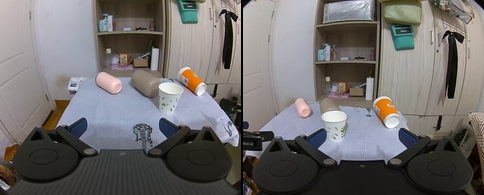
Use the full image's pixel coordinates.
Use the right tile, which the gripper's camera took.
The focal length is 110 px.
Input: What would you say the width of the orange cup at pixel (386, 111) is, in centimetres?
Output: 7.1 centimetres
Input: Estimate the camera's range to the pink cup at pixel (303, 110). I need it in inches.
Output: 16.5 inches
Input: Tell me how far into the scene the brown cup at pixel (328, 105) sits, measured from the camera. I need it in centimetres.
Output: 40.6 centimetres
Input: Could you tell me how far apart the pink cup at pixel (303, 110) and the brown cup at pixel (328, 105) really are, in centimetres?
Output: 12.3 centimetres
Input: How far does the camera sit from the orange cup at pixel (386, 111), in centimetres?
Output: 41.5 centimetres
